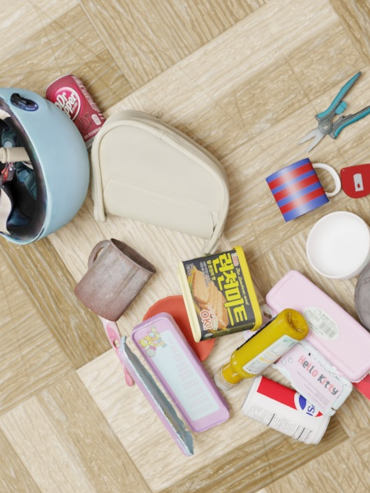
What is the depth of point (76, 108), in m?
1.142
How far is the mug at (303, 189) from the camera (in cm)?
115.8
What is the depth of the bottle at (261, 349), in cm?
115.9
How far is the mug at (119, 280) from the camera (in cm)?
119.1
